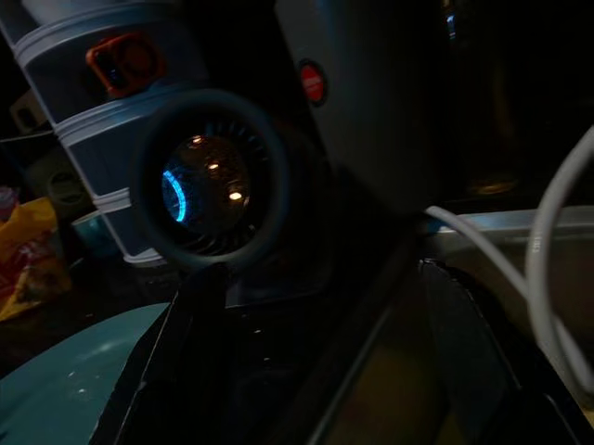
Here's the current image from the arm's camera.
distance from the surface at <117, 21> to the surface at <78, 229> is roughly 17.8 in
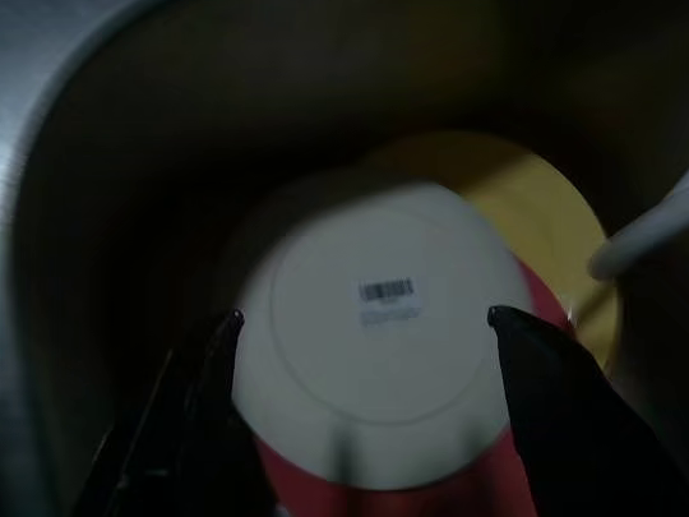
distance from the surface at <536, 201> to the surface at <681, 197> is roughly 6.9 in
